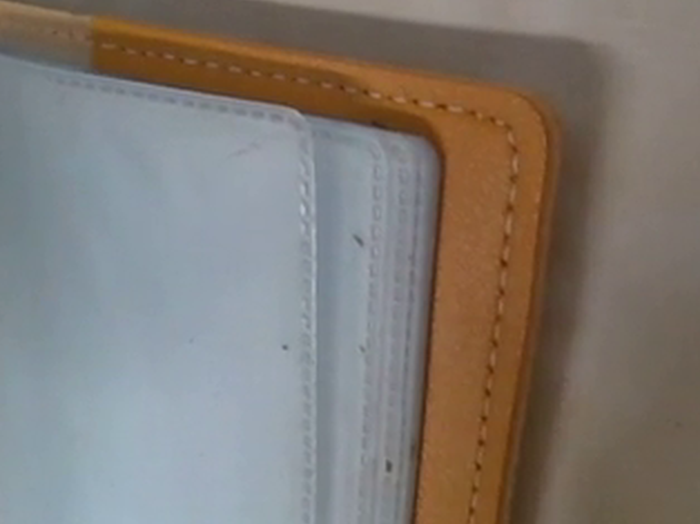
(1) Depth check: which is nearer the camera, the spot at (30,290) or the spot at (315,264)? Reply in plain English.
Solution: Between the spot at (30,290) and the spot at (315,264), the lens is nearest to the spot at (315,264).
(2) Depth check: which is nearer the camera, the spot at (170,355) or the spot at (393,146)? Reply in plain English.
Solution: Between the spot at (170,355) and the spot at (393,146), the lens is nearest to the spot at (393,146).
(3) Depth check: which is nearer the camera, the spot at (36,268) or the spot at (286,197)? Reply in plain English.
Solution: Between the spot at (36,268) and the spot at (286,197), the lens is nearest to the spot at (286,197).
